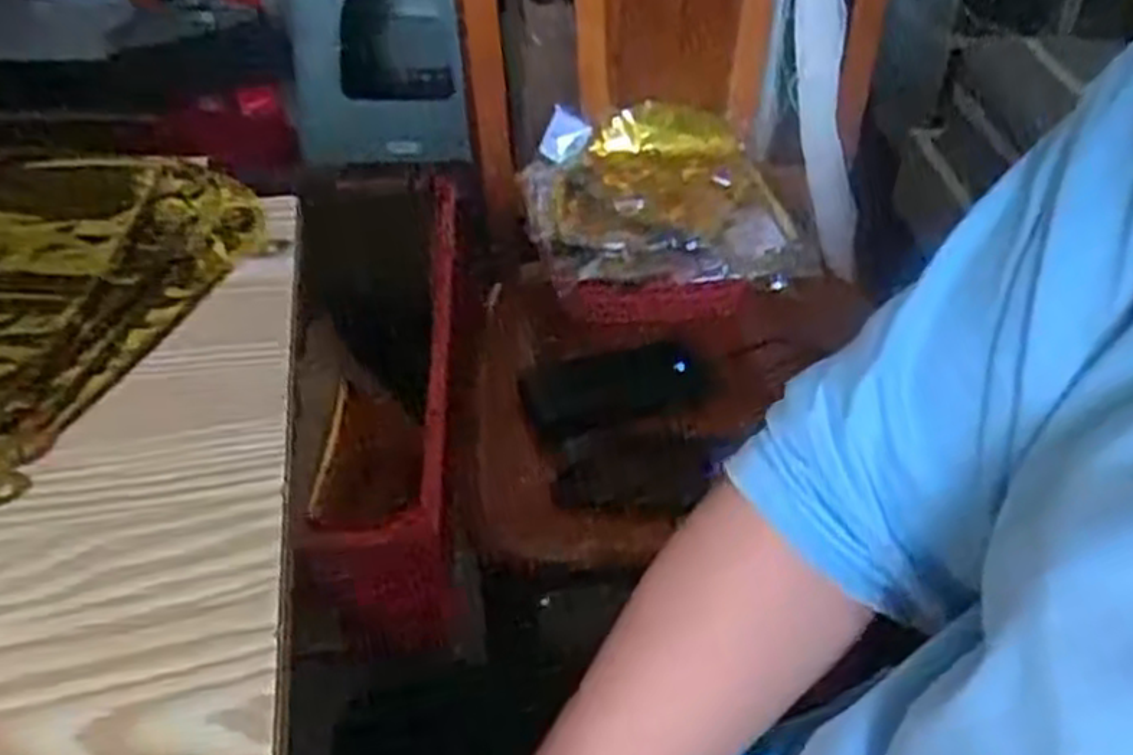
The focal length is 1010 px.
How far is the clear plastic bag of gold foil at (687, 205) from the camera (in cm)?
95.3
